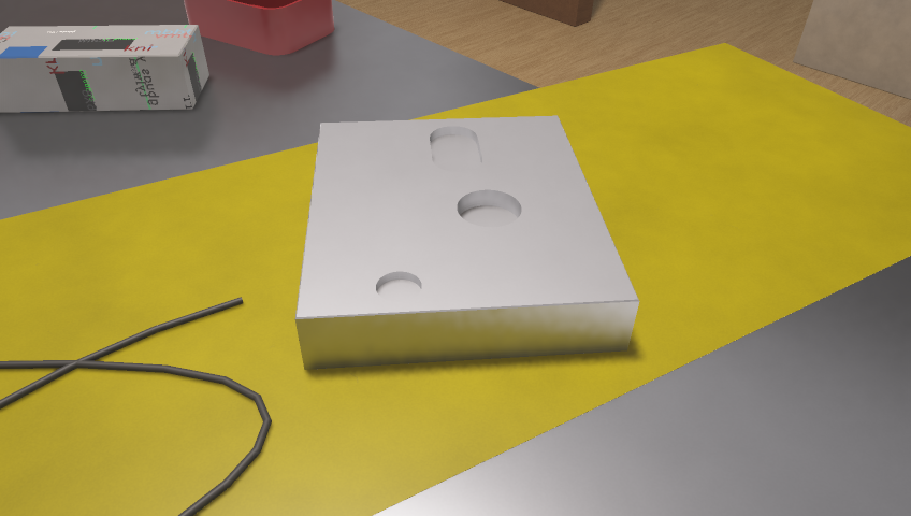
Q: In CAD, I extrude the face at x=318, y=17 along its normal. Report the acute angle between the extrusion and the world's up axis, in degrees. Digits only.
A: 90
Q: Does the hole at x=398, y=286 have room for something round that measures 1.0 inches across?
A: Nope
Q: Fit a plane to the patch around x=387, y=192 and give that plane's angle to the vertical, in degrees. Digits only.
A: 90
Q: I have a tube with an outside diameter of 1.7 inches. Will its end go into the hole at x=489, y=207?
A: Nope
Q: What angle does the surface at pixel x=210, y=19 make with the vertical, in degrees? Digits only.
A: 0
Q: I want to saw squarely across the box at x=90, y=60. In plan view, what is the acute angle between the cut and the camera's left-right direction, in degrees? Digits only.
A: 85
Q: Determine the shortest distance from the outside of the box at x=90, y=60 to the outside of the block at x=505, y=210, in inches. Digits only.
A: 4.4
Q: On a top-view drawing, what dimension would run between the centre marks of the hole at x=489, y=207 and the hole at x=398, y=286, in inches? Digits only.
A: 2.5
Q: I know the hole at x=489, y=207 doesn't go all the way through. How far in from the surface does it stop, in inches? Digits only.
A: 0.3
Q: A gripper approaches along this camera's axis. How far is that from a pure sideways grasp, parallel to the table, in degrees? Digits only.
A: 39
